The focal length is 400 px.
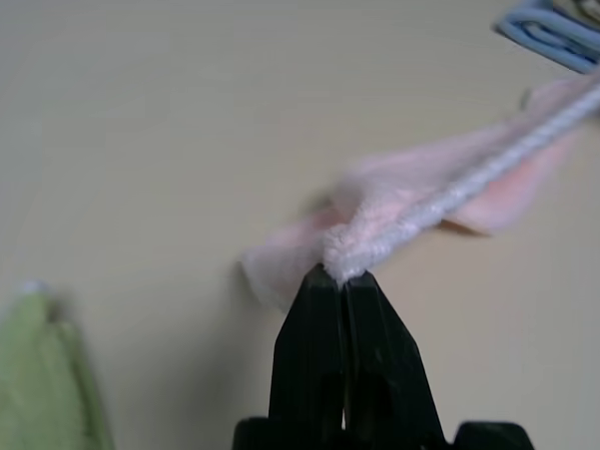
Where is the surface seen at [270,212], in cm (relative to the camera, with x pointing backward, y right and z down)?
(-30.5, -2.3, -0.9)

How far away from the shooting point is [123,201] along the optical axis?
299mm

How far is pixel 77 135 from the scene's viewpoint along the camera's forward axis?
13.10 inches

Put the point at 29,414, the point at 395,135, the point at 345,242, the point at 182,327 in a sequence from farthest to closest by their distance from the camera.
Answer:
1. the point at 395,135
2. the point at 182,327
3. the point at 29,414
4. the point at 345,242

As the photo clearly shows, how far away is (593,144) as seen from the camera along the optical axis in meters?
0.391

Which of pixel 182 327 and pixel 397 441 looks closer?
pixel 397 441

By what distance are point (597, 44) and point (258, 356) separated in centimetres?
49.7

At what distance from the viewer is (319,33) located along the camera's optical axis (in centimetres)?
46.0

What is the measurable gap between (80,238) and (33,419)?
0.134m

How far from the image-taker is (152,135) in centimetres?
34.1

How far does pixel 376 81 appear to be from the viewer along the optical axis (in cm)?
41.6

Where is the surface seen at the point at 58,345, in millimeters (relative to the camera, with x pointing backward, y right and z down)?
(-194, -121, 61)

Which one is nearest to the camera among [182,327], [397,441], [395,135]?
[397,441]

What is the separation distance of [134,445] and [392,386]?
0.643 feet

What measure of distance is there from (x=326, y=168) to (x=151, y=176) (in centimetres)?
14.4

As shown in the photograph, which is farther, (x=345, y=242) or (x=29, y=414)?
(x=29, y=414)

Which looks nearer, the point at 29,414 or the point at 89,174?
the point at 29,414

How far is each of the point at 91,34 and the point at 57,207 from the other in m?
0.229

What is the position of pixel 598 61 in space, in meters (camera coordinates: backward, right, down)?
(-0.453, 0.341, -0.188)

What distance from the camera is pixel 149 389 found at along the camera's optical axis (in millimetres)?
225

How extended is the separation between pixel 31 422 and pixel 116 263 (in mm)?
114

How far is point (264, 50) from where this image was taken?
0.429 metres

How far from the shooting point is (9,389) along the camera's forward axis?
0.584 ft
